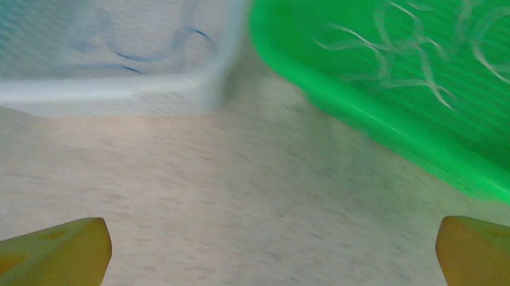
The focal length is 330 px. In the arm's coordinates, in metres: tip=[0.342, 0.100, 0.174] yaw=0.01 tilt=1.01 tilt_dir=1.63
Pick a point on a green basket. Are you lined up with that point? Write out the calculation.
Green basket: at (399, 21)
Going straight down, the gripper lands at: (290, 283)
Gap right in the picture ~ 0.121 m
Gap up in the picture ~ 0.237 m
Picture right, in the arm's axes = (cos(yaw), sin(yaw)) = (cos(0.01), sin(0.01)) = (1.000, 0.010)
Picture up, in the arm's axes = (-sin(yaw), cos(yaw)) = (-0.010, 1.000)
Move = gap right * picture right + gap up * picture up = 0.121 * (1.000, 0.010) + 0.237 * (-0.010, 1.000) = (0.119, 0.238) m
New position = tip + move = (0.342, 0.100) + (0.119, 0.238) = (0.461, 0.338) m
Distance to move = sqrt(0.119**2 + 0.238**2) = 0.266 m
Lined up (within 0.02 m)? 0.266 >= 0.02, so no
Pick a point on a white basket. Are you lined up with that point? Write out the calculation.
White basket: at (151, 46)
Going straight down, the gripper lands at: (290, 283)
Gap right in the picture ~ -0.142 m
Gap up in the picture ~ 0.230 m
Picture right, in the arm's axes = (cos(yaw), sin(yaw)) = (cos(0.01), sin(0.01)) = (1.000, 0.010)
Picture up, in the arm's axes = (-sin(yaw), cos(yaw)) = (-0.010, 1.000)
Move = gap right * picture right + gap up * picture up = -0.142 * (1.000, 0.010) + 0.230 * (-0.010, 1.000) = (-0.144, 0.229) m
New position = tip + move = (0.342, 0.100) + (-0.144, 0.229) = (0.198, 0.329) m
Distance to move = sqrt((-0.144)**2 + 0.229**2) = 0.271 m
Lined up (within 0.02 m)? 0.271 >= 0.02, so no
